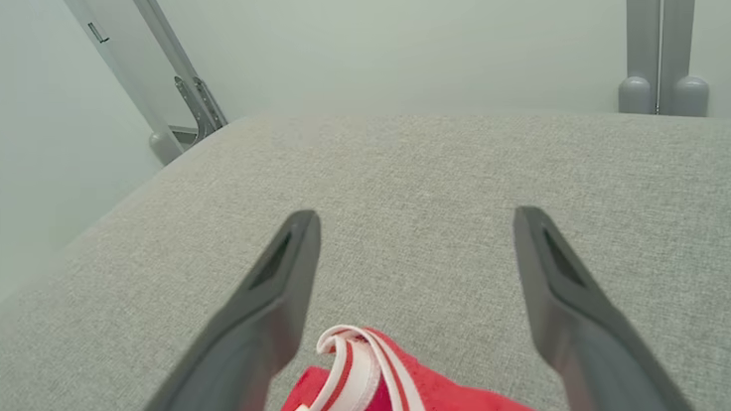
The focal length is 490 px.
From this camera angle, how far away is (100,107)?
874 mm

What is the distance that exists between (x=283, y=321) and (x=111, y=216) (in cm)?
48.1

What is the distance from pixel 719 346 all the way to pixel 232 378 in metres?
0.211

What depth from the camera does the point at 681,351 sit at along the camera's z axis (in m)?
0.200

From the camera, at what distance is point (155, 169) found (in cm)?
97.9

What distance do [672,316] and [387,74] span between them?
2.315 feet

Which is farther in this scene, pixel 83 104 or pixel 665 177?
pixel 83 104

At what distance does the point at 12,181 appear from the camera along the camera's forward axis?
771 mm

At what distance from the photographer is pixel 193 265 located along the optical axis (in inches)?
14.50

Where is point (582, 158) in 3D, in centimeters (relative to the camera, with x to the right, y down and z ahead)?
(14.6, -3.2, 32.0)

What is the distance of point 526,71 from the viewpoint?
2.264 feet

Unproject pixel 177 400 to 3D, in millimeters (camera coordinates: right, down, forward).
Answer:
(-25, 26, 68)

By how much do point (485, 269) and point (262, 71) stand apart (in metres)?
0.897

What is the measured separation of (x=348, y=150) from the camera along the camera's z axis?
42.9 centimetres

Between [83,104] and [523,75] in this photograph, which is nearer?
[523,75]

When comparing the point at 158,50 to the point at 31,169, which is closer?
the point at 31,169

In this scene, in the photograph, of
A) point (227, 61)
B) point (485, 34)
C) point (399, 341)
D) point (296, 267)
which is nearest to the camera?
point (296, 267)

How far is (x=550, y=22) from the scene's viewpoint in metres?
0.622

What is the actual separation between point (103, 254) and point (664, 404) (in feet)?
1.519

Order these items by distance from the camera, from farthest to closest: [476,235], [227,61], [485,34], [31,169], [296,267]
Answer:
[227,61]
[31,169]
[485,34]
[476,235]
[296,267]

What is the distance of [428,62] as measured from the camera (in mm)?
782

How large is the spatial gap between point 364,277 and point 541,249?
21.3 cm

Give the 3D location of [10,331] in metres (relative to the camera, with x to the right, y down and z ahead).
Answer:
(-0.280, 0.099, 0.401)
